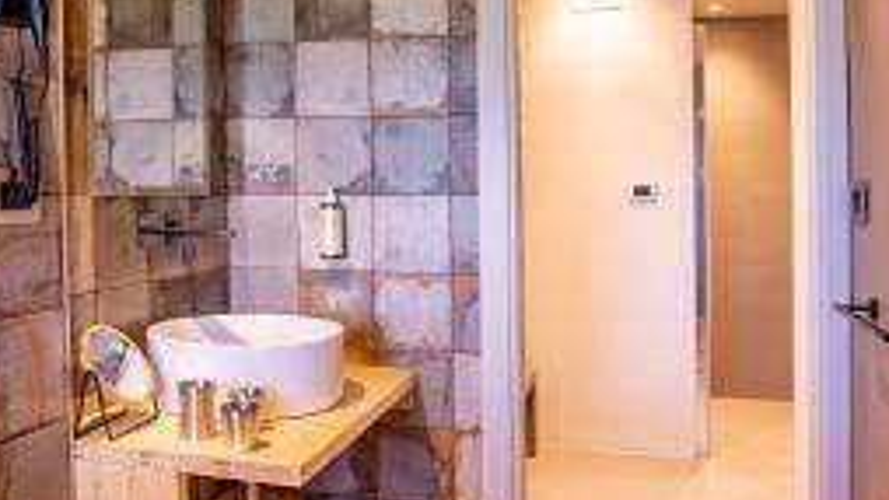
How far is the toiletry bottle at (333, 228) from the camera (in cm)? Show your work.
Edge pixels: (333, 187), (332, 261)
Actual size: about 20.1 cm
Size in the image = sqrt((333 - 332)^2 + (261 - 187)^2) = 74 px
Focal length: about 820 px
Distance from the camera = focal length * actual size / size in the image = 820 * 20.1 / 74 = 222.7 cm
